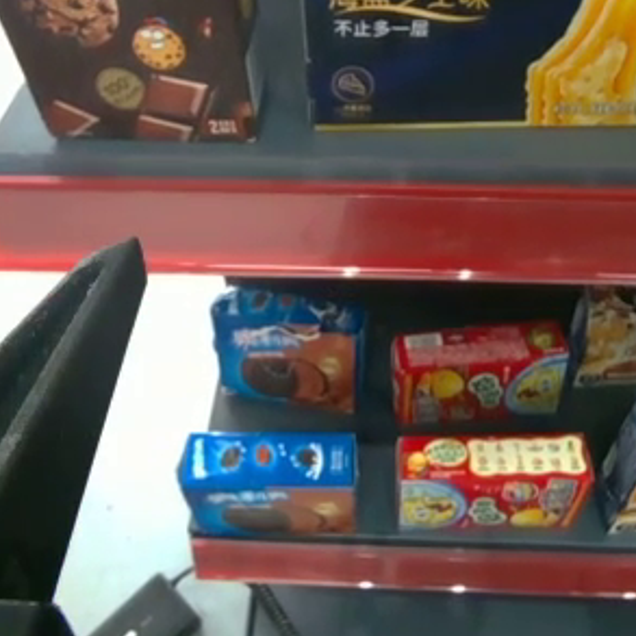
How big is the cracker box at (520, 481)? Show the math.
True size: about 14.4 cm
Edge pixels: (400, 483), (591, 480)
Size in the image = sqrt((591 - 400)^2 + (483 - 480)^2) = 191 px
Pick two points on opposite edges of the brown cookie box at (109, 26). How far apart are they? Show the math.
True size: about 9.0 cm
Edge pixels: (5, 26), (252, 26)
Size in the image = 252 - 5 = 247 px
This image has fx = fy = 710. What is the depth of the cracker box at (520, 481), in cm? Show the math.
Depth = focal length * true size / size in the image = 710 * 14.4 / 191 = 53.5 cm
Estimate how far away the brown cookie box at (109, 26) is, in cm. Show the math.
Depth = focal length * true size / size in the image = 710 * 9.0 / 247 = 25.9 cm
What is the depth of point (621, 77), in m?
0.280
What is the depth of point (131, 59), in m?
0.269
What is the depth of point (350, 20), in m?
0.264
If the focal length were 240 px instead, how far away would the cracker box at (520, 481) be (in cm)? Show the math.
Depth = focal length * true size / size in the image = 240 * 14.4 / 191 = 18.1 cm
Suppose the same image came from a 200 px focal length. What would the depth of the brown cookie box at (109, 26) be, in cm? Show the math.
Depth = focal length * true size / size in the image = 200 * 9.0 / 247 = 7.3 cm
